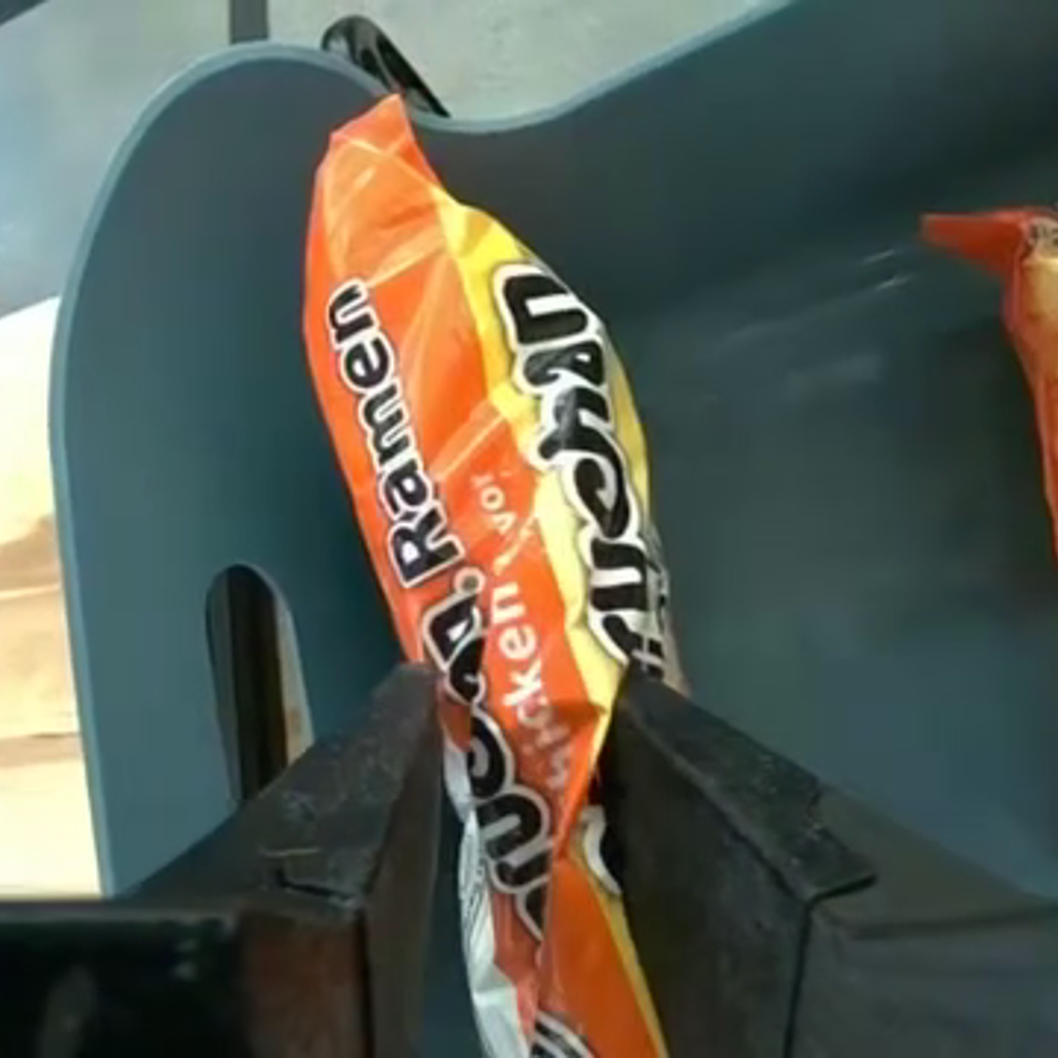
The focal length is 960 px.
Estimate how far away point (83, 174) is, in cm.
155.6
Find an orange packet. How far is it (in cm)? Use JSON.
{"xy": [495, 530], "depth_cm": 10.3}
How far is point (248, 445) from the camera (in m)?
0.15
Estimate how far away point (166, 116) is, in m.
0.13
